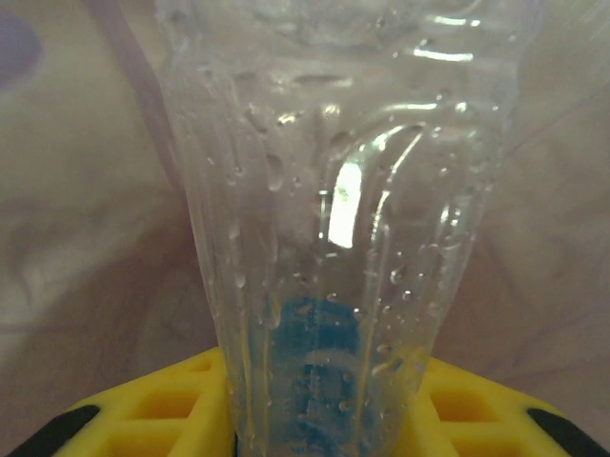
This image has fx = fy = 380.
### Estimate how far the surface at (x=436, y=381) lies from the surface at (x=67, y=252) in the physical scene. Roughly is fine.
Taking depth into account, the surface at (x=67, y=252) and the surface at (x=436, y=381) are 19 cm apart.

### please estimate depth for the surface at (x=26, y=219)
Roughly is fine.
The scene depth at the surface at (x=26, y=219) is 16 cm.

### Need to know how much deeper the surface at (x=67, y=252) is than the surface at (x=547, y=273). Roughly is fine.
Subtracting the depth of the surface at (x=547, y=273) from that of the surface at (x=67, y=252) gives 5 cm.

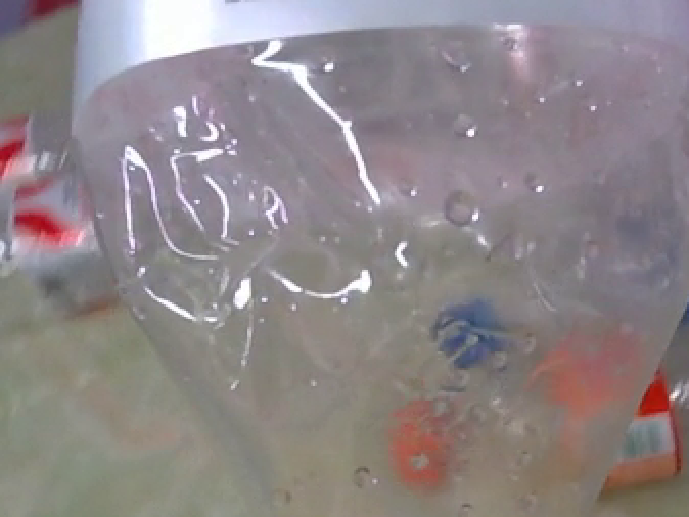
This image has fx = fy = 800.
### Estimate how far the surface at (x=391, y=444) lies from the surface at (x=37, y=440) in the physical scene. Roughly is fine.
Taking depth into account, the surface at (x=37, y=440) and the surface at (x=391, y=444) are 36 cm apart.

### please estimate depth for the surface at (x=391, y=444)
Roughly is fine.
The scene depth at the surface at (x=391, y=444) is 7 cm.

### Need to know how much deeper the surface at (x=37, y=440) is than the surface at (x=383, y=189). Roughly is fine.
Subtracting the depth of the surface at (x=383, y=189) from that of the surface at (x=37, y=440) gives 32 cm.

